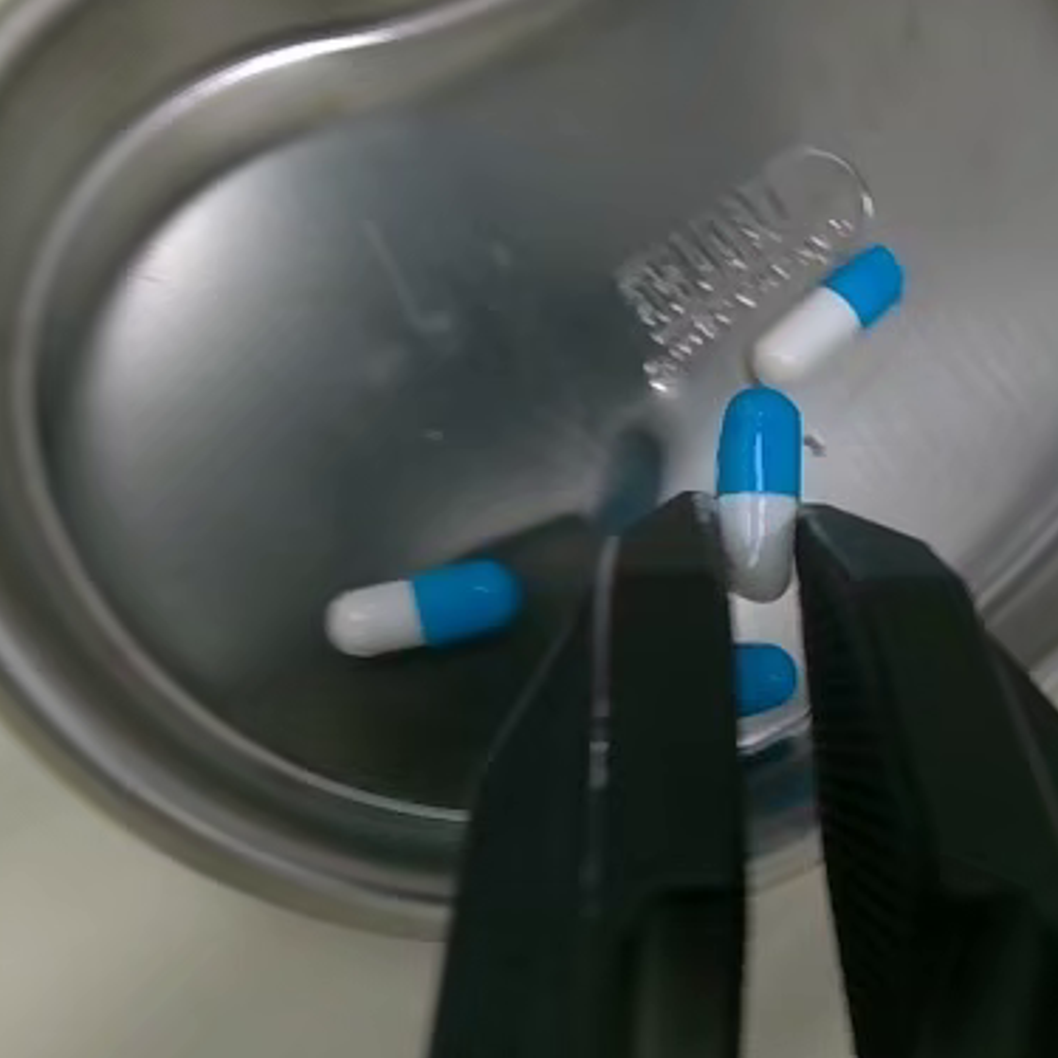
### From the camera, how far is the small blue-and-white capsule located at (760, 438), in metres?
Roughly 0.110 metres

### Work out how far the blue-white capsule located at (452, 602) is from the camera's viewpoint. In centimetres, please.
Roughly 11.5 centimetres

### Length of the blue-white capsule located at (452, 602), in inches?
Roughly 0.8 inches

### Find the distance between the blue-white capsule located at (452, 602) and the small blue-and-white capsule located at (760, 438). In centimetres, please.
Roughly 3.6 centimetres

